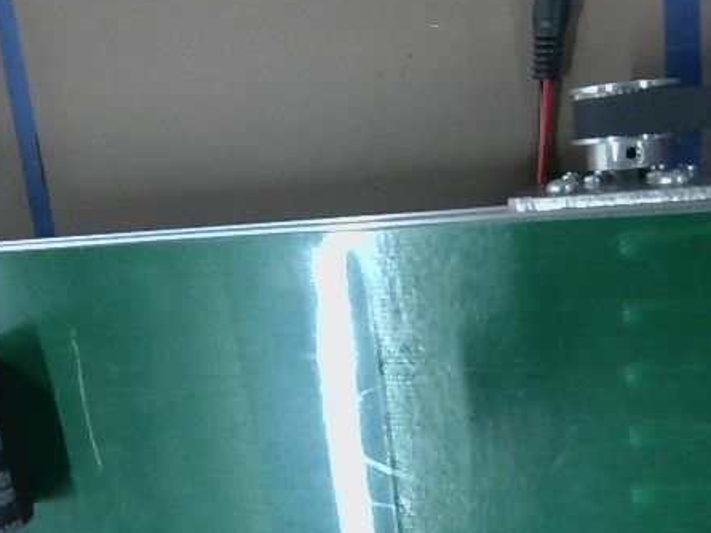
- For my depth test, please say which of the spot at pixel (75,78) and the spot at pixel (691,16) is the farther object.
- the spot at pixel (75,78)
- Depth to the spot at pixel (50,426), please.
- 237 millimetres
- Determine whether the spot at pixel (353,259) is positioned farther from the camera than the spot at pixel (189,141). (Y/N)
- N
- What's the range from the camera to the spot at pixel (676,532)?
- 171 millimetres
- Estimate the real-world distance between the spot at pixel (50,426) and the spot at pixel (676,532).
- 186 millimetres
- I need the actual distance from the spot at pixel (472,267) to the spot at pixel (691,16), not the on-screen one.
- 103 millimetres
- From the spot at pixel (75,78), how far is the spot at pixel (353,259)?
- 162 millimetres
- Camera distance of the spot at pixel (472,267)?
- 178 millimetres
